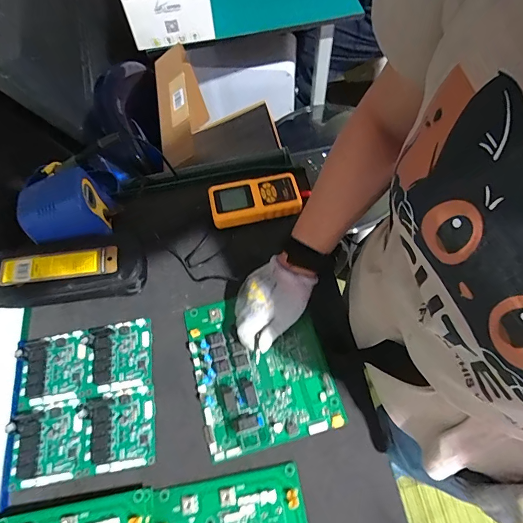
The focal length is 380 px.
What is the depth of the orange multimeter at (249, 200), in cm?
61.1
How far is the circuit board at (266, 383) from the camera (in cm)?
49.8
